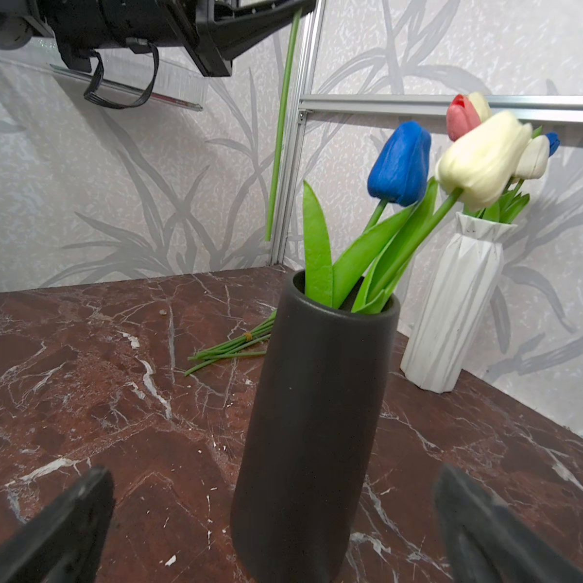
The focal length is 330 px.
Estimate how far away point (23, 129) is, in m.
0.57
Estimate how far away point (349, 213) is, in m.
0.78
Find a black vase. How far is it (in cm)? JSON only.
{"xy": [326, 367], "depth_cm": 18.1}
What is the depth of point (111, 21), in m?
0.25
